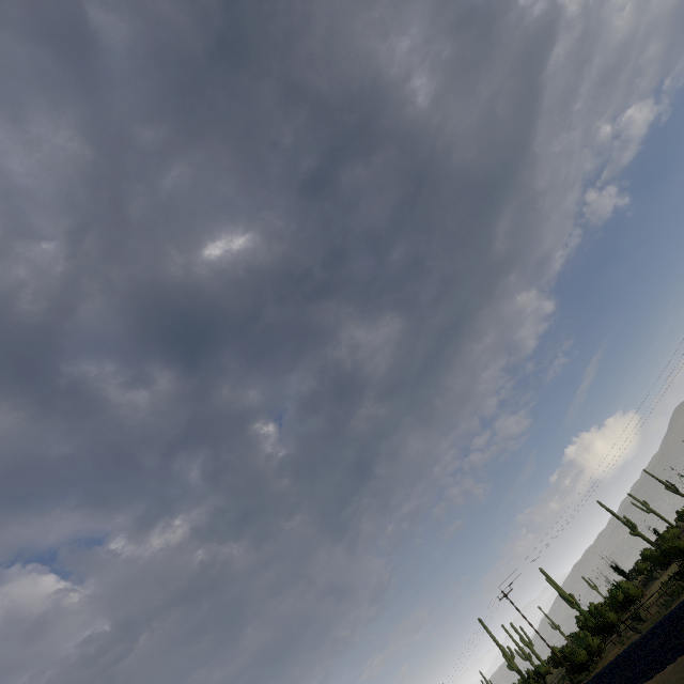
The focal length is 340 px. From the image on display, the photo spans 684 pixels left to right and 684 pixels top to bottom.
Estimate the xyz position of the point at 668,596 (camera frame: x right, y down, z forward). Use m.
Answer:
(23.88, 18.64, 25.02)

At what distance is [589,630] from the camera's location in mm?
40125

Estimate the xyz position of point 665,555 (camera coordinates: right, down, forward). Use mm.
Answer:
(33884, 22346, 35844)

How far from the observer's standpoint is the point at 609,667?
2448cm

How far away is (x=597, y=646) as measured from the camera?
29578mm

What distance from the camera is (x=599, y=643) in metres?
29.5

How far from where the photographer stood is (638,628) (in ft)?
80.1

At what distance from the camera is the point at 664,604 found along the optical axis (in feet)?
77.4

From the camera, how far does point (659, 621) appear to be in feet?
73.5

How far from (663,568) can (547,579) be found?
57.3ft

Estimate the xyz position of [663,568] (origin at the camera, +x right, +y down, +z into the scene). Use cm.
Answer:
(3331, 2344, 3547)

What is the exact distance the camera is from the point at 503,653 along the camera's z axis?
54.8m

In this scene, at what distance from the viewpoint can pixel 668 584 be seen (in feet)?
89.5

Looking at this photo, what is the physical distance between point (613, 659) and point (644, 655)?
27.7 ft
